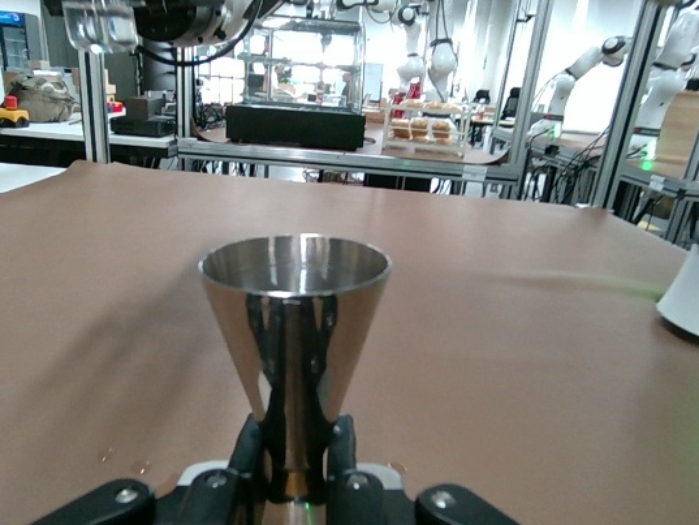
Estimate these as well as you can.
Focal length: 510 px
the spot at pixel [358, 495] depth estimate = 11.6 centimeters
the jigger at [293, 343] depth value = 11.4 centimeters
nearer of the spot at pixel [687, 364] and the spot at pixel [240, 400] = the spot at pixel [240, 400]
